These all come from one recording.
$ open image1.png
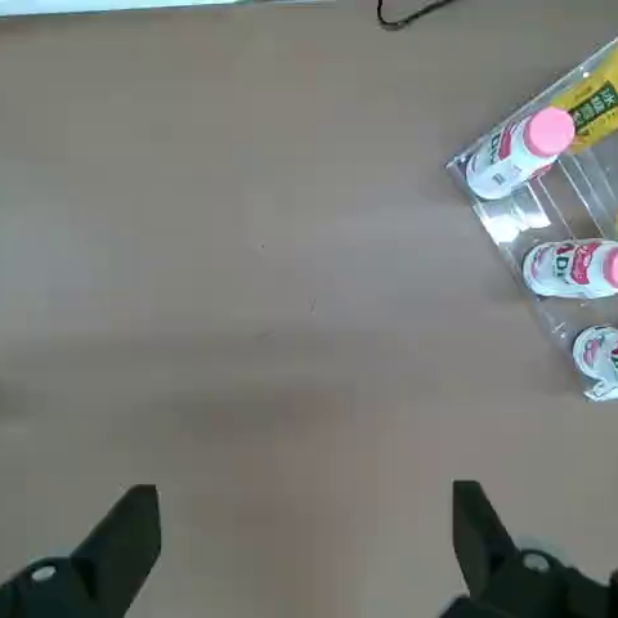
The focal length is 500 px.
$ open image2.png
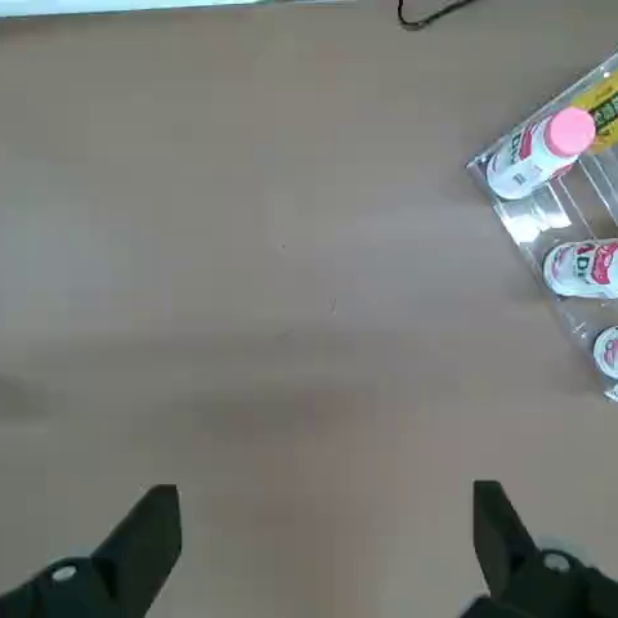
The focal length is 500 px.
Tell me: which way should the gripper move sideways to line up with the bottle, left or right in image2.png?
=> right
